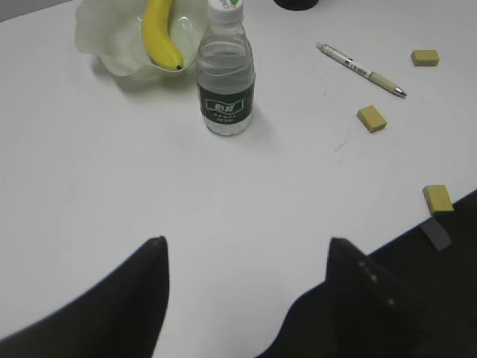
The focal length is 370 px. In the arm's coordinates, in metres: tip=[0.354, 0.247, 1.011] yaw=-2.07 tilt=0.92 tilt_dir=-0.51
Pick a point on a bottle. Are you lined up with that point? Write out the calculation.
Bottle: at (226, 70)
Where the gripper would land if lowered vertically: (234, 345)
Offset right in the image ≈ -0.014 m
Offset up in the image ≈ 0.234 m
Image right, in the arm's axes = (cos(yaw), sin(yaw)) = (cos(-2.07), sin(-2.07)) = (-0.479, -0.878)
Image up, in the arm's axes = (-sin(yaw), cos(yaw)) = (0.878, -0.479)
Move = offset right × image right + offset up × image up = -0.014 × (-0.479, -0.878) + 0.234 × (0.878, -0.479) = (0.212, -0.100) m
Goal = tip + move = (0.354, 0.247) + (0.212, -0.100) = (0.566, 0.147) m
Distance to move = √(0.212² + (-0.100)²) = 0.234 m
Lined up (within 0.02 m)? 0.234 ≥ 0.02, so no
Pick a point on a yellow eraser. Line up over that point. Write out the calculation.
Yellow eraser: at (436, 194)
Where the gripper would land if lowered vertically: (234, 345)
Offset right in the image ≈ 0.217 m
Offset up in the image ≈ 0.150 m
Image right, in the arm's axes = (cos(yaw), sin(yaw)) = (cos(-2.07), sin(-2.07)) = (-0.479, -0.878)
Image up, in the arm's axes = (-sin(yaw), cos(yaw)) = (0.878, -0.479)
Move = offset right × image right + offset up × image up = 0.217 × (-0.479, -0.878) + 0.150 × (0.878, -0.479) = (0.028, -0.262) m
Goal = tip + move = (0.354, 0.247) + (0.028, -0.262) = (0.382, -0.015) m
Distance to move = √(0.028² + (-0.262)²) = 0.263 m
Already lined up (within 0.02 m)? 0.263 ≥ 0.02, so no
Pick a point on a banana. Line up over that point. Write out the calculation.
Banana: at (161, 48)
Where the gripper would land if lowered vertically: (234, 345)
Offset right in the image ≈ -0.100 m
Offset up in the image ≈ 0.335 m
Image right, in the arm's axes = (cos(yaw), sin(yaw)) = (cos(-2.07), sin(-2.07)) = (-0.479, -0.878)
Image up, in the arm's axes = (-sin(yaw), cos(yaw)) = (0.878, -0.479)
Move = offset right × image right + offset up × image up = -0.100 × (-0.479, -0.878) + 0.335 × (0.878, -0.479) = (0.342, -0.073) m
Goal = tip + move = (0.354, 0.247) + (0.342, -0.073) = (0.696, 0.174) m
Distance to move = √(0.342² + (-0.073)²) = 0.350 m
Already lined up (within 0.02 m)? 0.350 ≥ 0.02, so no
